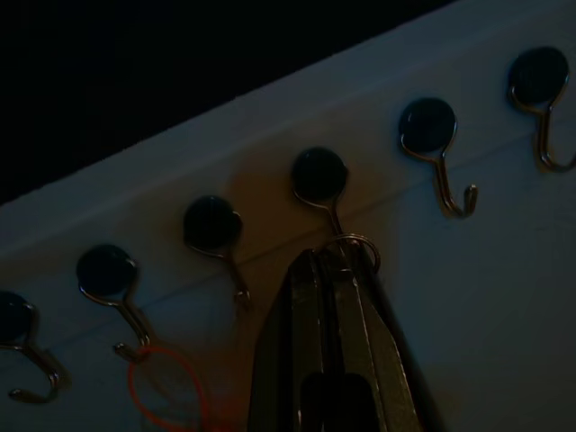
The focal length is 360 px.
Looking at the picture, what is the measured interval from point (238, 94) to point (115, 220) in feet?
0.186

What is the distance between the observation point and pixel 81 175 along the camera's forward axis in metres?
0.119

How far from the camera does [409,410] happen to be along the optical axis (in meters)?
0.061

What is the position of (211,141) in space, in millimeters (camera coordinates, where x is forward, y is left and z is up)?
(117, 25, 25)

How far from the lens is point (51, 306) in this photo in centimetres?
11.7

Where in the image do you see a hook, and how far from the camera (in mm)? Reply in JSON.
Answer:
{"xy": [322, 181], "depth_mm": 119}

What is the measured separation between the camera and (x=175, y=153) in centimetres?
11.8

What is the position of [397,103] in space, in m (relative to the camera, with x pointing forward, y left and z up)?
(0.118, -0.035, 0.038)

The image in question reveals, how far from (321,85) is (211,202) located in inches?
2.06

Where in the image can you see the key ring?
[352,252]

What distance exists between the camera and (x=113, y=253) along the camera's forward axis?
4.48 inches

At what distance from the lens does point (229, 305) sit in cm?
12.2

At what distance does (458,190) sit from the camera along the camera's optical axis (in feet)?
0.389

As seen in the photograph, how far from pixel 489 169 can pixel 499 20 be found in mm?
47

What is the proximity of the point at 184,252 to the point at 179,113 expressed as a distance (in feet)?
0.148

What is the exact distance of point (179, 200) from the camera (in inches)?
4.71
